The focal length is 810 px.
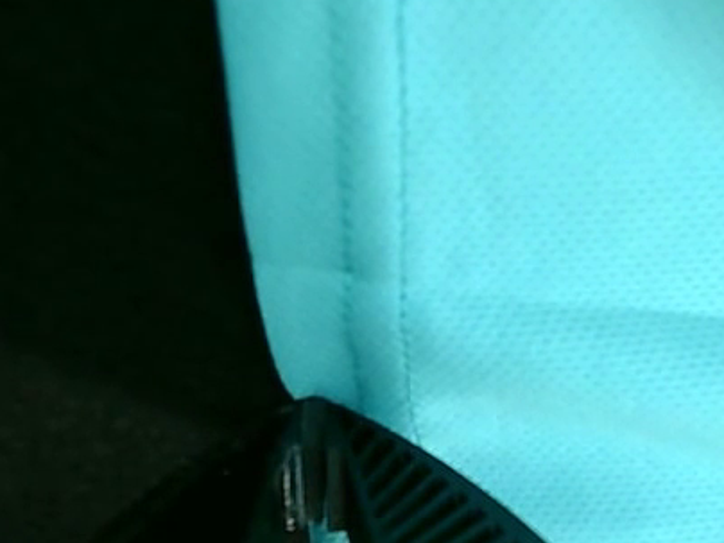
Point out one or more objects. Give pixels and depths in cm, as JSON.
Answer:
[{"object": "teal shirt", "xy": [644, 246], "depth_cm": 12.8}]

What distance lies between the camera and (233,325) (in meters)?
0.134

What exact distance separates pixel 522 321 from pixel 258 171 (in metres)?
0.048

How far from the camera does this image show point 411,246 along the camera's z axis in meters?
0.125

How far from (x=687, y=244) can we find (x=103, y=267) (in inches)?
3.69

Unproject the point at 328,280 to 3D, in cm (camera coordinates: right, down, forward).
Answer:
(-0.5, 0.1, 13.1)

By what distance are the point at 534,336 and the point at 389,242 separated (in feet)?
0.091

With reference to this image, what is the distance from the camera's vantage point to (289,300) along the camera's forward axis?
134 mm

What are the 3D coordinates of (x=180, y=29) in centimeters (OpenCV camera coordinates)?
(-2.7, -3.5, 12.4)

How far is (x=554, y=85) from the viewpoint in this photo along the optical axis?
0.406 feet

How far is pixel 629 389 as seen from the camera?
0.130 meters

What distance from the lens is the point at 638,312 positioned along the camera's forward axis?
5.06 inches

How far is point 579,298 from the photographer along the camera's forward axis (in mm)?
127

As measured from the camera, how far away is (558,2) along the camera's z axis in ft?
0.398

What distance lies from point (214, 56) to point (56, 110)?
25mm
